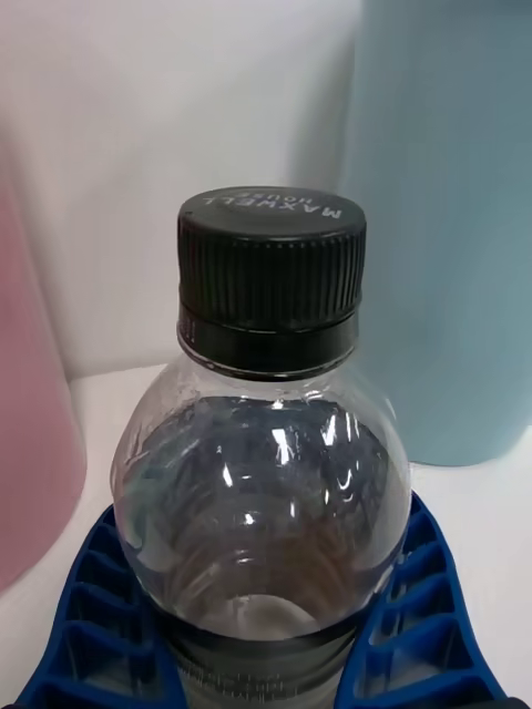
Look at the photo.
between the surface at (95, 36) and the surface at (74, 214) which is further from camera
surface at (74, 214)
Depth to the surface at (380, 75), please. (Unit: centimetres) Digits only.
17.3
Tell me the distance between the camera and the surface at (509, 340). (Unit: centimetres) Digits only.
20.3
Is the surface at (396, 384) nearer to the camera than the surface at (94, 431), or the other way round?
surface at (396, 384)
